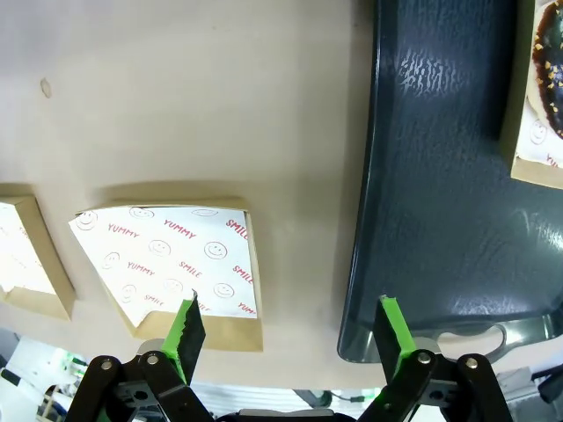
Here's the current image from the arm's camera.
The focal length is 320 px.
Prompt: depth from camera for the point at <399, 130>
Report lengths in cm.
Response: 17.8

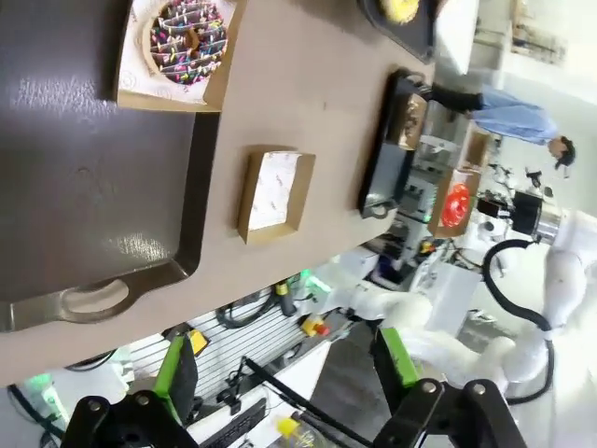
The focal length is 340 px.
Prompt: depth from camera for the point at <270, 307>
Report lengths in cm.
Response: 100.0

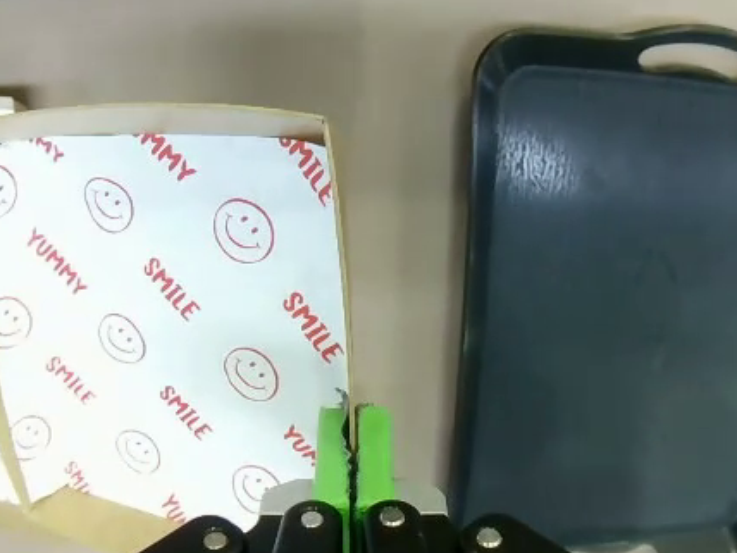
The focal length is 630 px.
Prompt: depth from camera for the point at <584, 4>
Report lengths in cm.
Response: 32.8

